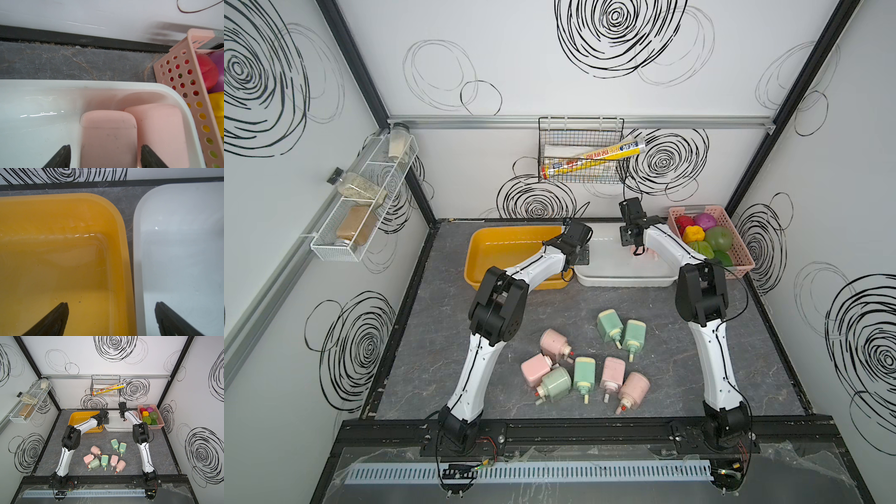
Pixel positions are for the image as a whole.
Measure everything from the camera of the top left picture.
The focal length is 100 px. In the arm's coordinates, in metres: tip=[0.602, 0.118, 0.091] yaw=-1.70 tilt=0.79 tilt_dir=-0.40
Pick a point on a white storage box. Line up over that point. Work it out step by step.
White storage box: at (24, 82)
Going straight down, the gripper lands at: (106, 150)
Offset right in the picture: about -0.073 m
Offset up in the picture: about 0.052 m
Picture right, in the arm's axes = (cos(yaw), sin(yaw)) = (cos(-1.70), sin(-1.70)) = (-0.129, -0.992)
Picture up, in the arm's axes = (-sin(yaw), cos(yaw)) = (0.992, -0.129)
Move = offset right * picture right + offset up * picture up = -0.073 * (-0.129, -0.992) + 0.052 * (0.992, -0.129) = (0.061, 0.066) m
New position = tip + move = (0.602, 0.118) + (0.061, 0.066) = (0.663, 0.184) m
Length of the move = sqrt(0.061^2 + 0.066^2) = 0.090 m
Lined up before the move (within 0.02 m)? 0.090 >= 0.02, so no
